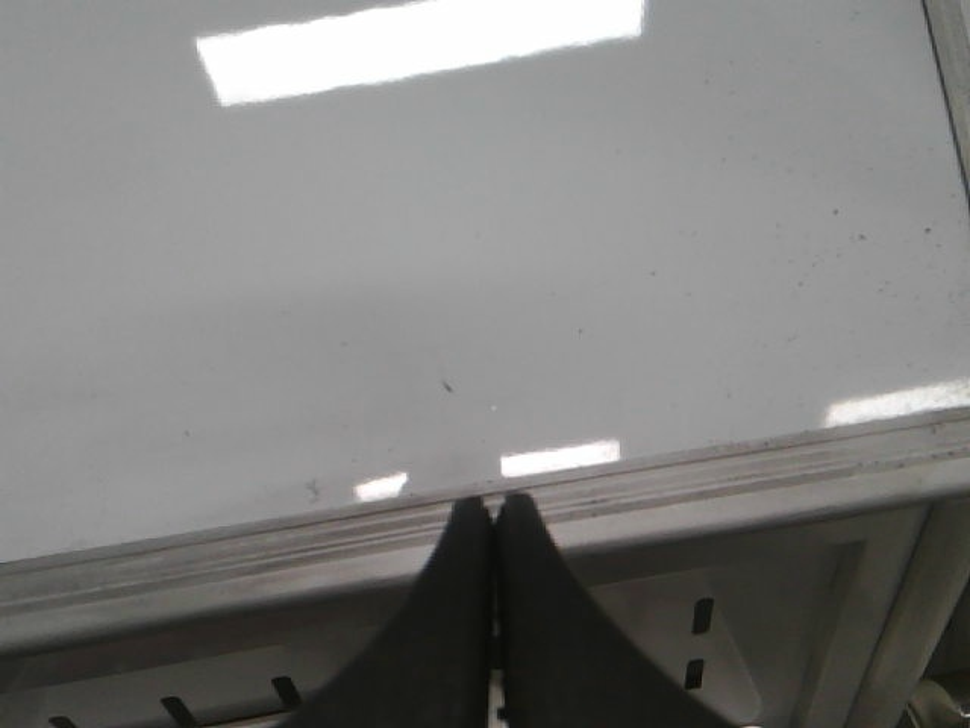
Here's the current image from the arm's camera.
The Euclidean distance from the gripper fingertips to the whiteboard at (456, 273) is 9 centimetres.
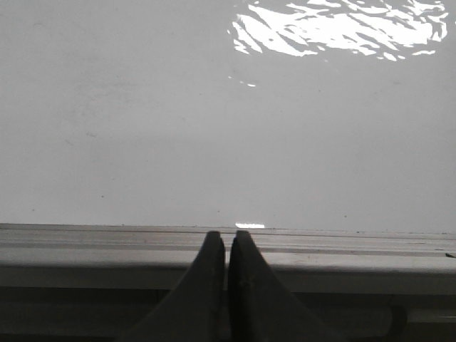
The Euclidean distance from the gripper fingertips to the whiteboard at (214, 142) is 7 centimetres.
